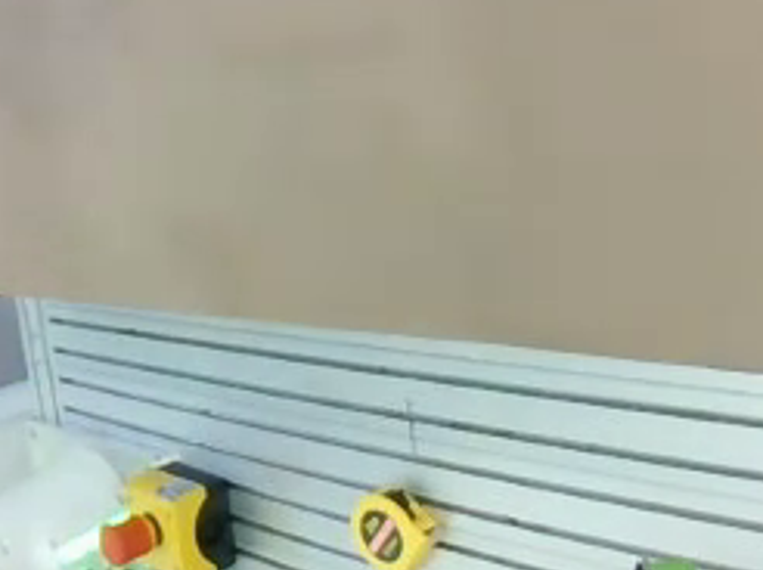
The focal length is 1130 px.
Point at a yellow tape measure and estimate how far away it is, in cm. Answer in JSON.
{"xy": [395, 531], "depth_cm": 75.9}
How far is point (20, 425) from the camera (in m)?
2.26
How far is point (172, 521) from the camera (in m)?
0.90
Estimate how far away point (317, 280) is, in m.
0.58
